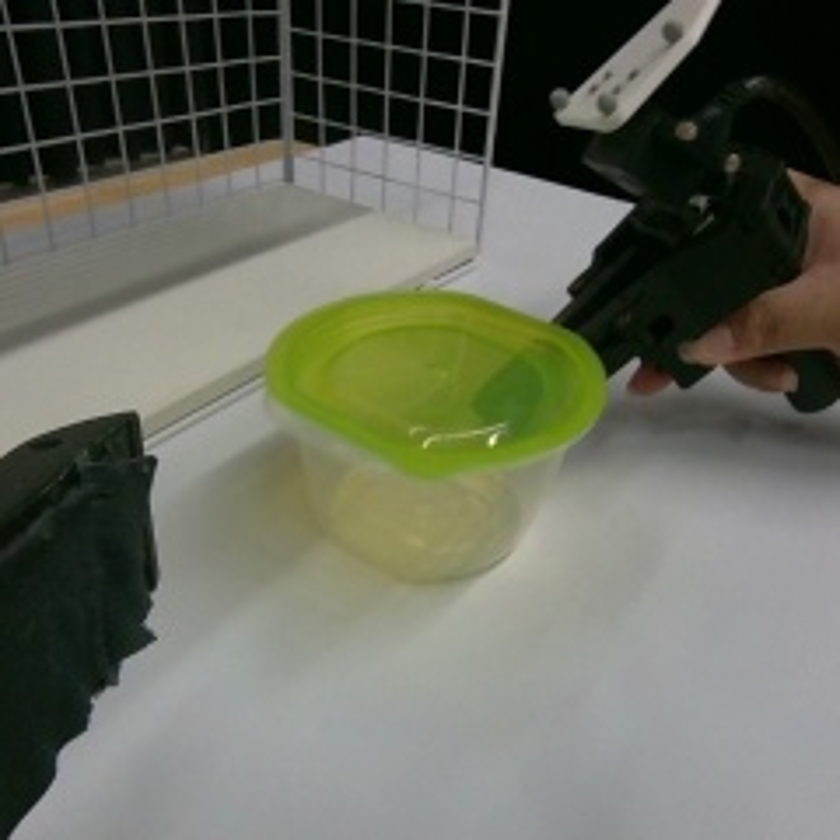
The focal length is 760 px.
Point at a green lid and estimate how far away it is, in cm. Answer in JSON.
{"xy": [460, 386], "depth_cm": 26.9}
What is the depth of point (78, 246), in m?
0.402
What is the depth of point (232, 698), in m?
0.204
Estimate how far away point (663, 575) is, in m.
0.259
